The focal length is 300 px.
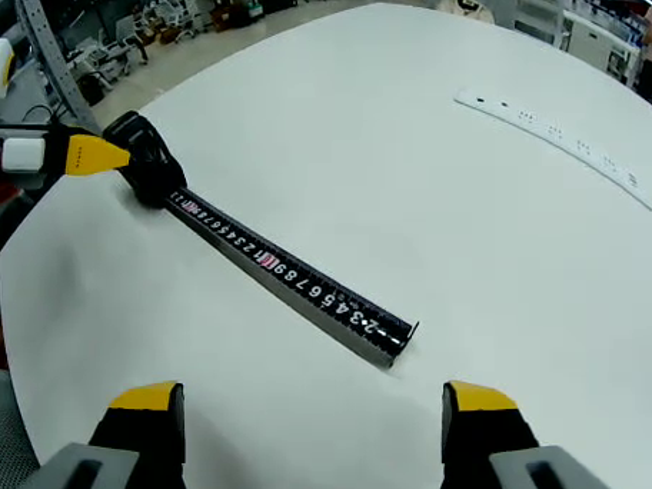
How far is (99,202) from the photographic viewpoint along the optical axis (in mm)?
281

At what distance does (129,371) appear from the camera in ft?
0.550

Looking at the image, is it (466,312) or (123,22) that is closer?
(466,312)

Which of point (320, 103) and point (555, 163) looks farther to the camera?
point (320, 103)

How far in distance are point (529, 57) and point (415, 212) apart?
1.790 ft

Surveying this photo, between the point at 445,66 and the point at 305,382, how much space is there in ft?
1.504

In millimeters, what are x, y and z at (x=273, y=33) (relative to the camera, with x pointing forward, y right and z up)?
(3007, -620, 2578)

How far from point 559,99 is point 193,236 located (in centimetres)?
53.1

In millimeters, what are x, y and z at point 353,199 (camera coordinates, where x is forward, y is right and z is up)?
(235, 22, 35)

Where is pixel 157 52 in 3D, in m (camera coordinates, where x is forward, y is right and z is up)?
(3.495, -2.611, 3.024)

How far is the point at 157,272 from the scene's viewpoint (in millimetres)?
214

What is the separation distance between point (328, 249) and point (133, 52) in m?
4.943

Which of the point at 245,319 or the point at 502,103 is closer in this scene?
the point at 245,319

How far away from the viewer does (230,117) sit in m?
0.336

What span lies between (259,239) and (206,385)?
4.15 inches

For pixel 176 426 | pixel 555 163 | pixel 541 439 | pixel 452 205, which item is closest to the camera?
pixel 176 426

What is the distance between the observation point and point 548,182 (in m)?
0.229

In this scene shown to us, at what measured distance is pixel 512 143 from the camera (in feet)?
0.864

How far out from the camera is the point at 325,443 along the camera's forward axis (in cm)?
13.8

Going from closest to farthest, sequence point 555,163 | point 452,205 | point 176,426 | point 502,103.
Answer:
point 176,426 < point 452,205 < point 555,163 < point 502,103

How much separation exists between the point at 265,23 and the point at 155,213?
4.455m

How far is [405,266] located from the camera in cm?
19.7

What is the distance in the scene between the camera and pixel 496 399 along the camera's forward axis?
0.259 feet
